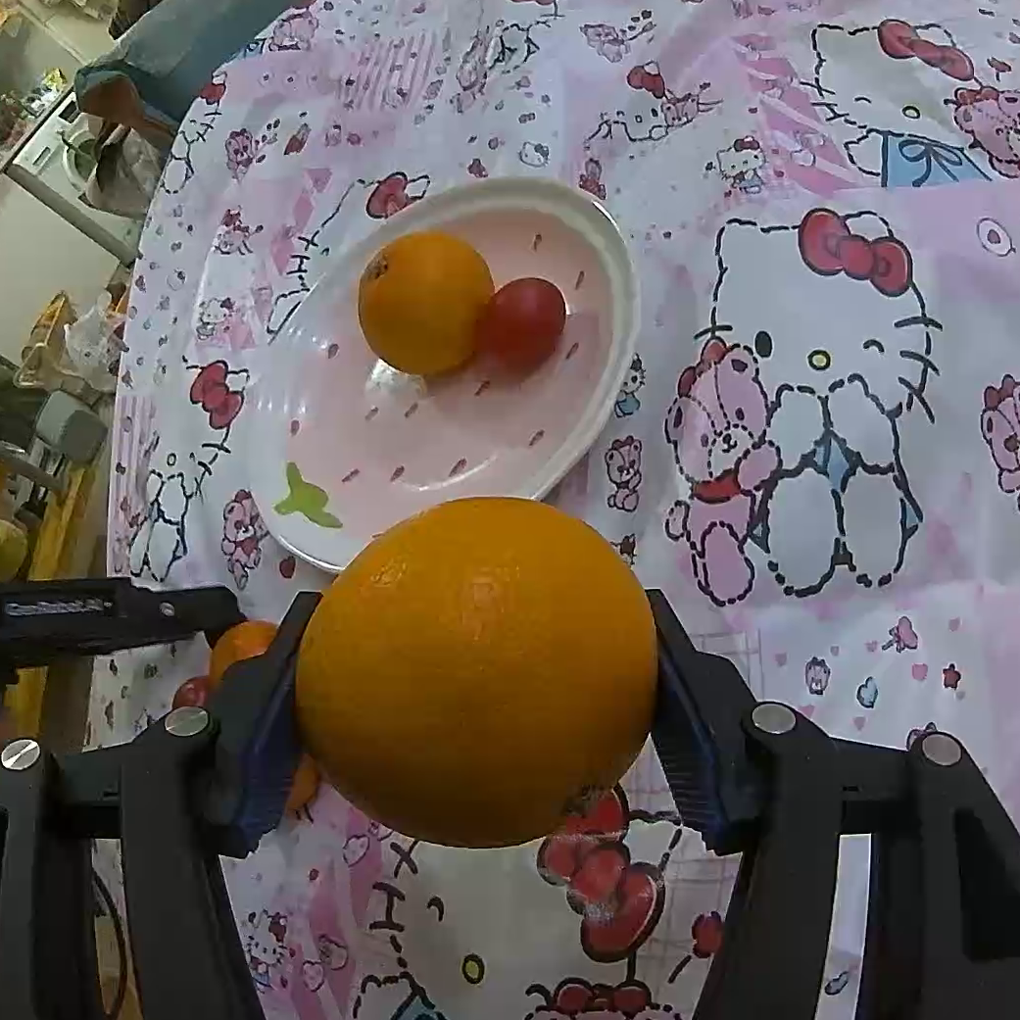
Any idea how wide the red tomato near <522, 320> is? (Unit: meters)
0.032 meters.
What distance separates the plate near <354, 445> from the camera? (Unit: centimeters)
28.1 centimeters.
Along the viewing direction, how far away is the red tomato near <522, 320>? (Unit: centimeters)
23.3 centimeters.
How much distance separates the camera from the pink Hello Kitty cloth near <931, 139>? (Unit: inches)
6.8 inches.
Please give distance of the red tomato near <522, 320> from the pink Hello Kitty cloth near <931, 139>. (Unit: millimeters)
198 millimeters.
